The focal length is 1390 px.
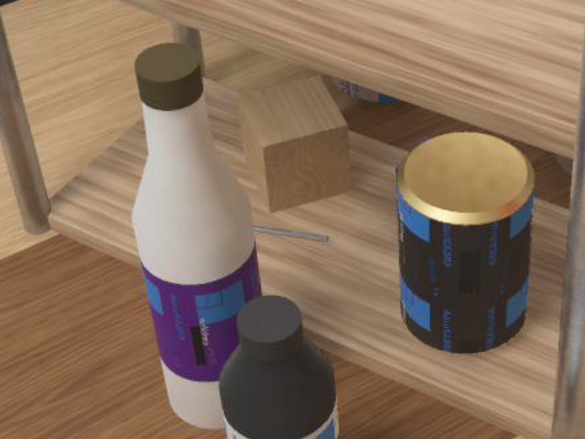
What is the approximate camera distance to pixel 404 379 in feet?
2.589

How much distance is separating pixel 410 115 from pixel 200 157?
33.0 cm

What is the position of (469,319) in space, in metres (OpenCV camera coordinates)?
(0.098, 0.055, 0.765)

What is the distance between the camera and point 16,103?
84.1 centimetres

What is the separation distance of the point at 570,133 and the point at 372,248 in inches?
10.61

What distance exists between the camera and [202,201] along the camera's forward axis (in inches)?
26.70

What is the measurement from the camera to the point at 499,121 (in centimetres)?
62.3

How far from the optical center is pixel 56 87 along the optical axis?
1.024 m

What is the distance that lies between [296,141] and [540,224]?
6.34 inches

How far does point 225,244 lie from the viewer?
692mm

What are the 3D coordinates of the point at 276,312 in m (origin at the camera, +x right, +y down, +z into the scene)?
(-0.007, 0.043, 0.648)

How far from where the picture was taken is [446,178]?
0.737m

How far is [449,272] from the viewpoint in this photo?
743mm

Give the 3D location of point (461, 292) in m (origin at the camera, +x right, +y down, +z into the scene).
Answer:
(0.091, 0.040, 0.751)

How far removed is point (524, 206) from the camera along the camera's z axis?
2.383 feet
